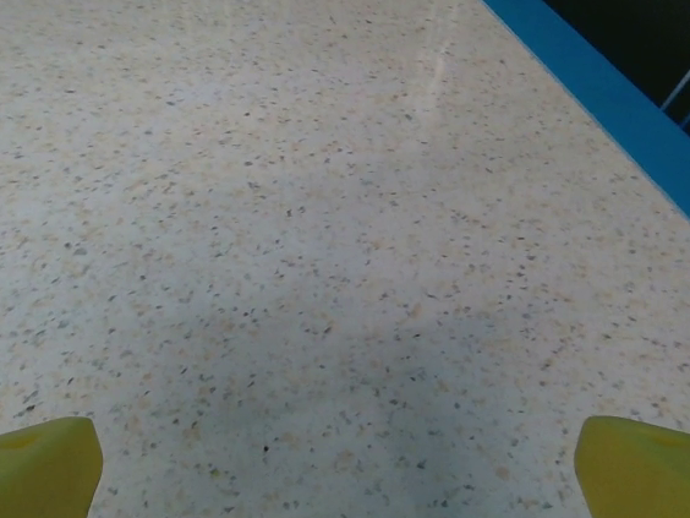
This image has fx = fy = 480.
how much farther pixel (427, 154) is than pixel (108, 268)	0.063 m
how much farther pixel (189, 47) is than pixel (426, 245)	0.077 m
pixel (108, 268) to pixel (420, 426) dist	0.144 m
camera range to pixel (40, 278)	0.195 m
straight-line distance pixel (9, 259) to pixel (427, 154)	0.208 m
